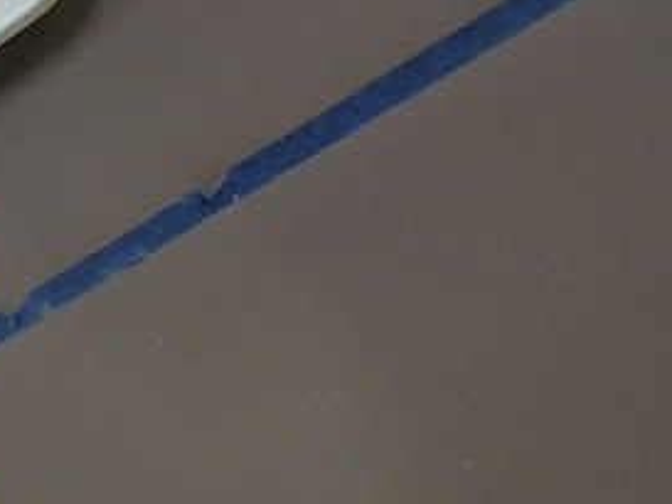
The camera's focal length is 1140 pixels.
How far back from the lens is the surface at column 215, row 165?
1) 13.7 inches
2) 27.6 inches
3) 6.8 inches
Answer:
1) 13.7 inches
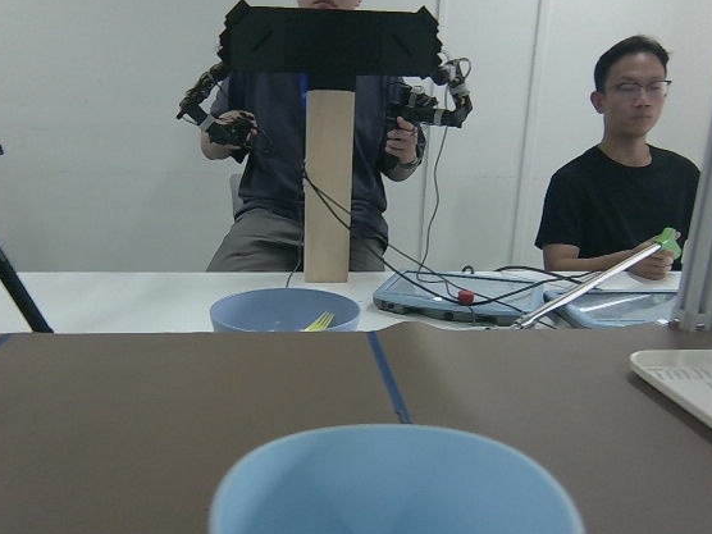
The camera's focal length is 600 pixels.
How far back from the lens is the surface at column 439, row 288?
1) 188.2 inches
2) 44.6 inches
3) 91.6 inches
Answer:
2) 44.6 inches
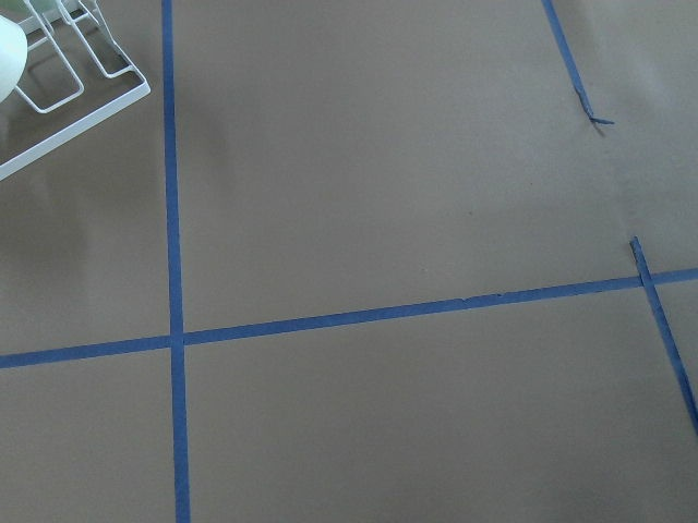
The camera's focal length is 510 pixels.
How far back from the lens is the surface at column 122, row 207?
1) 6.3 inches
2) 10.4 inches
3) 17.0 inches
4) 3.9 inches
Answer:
3) 17.0 inches
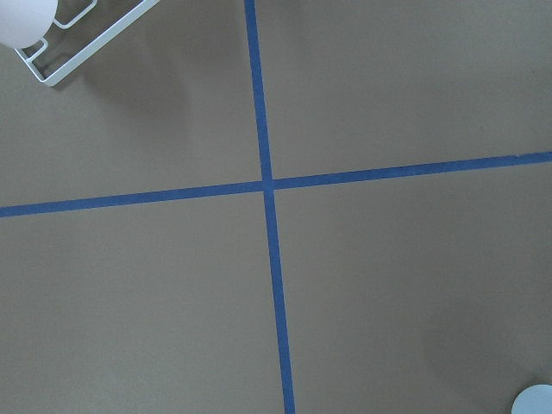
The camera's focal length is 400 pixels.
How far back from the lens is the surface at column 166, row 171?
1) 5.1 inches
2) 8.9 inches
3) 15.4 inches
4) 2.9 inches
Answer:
3) 15.4 inches
